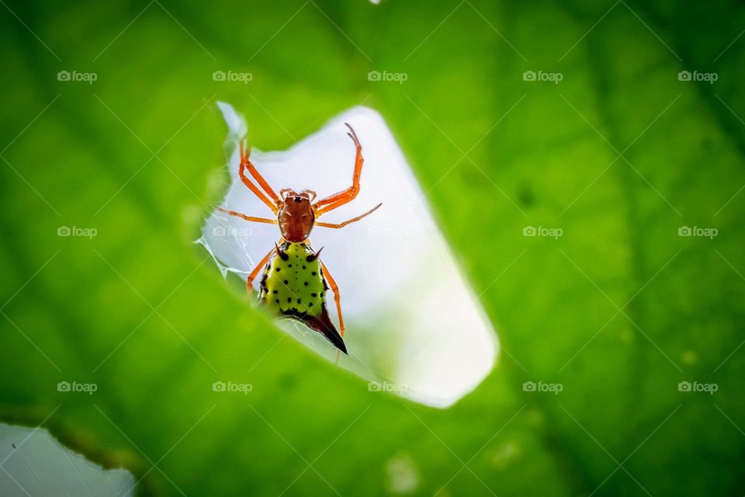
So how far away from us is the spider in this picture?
3.7 cm
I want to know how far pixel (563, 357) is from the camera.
2.9 cm
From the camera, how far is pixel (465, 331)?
3.0 cm
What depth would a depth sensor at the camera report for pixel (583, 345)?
2.9 cm
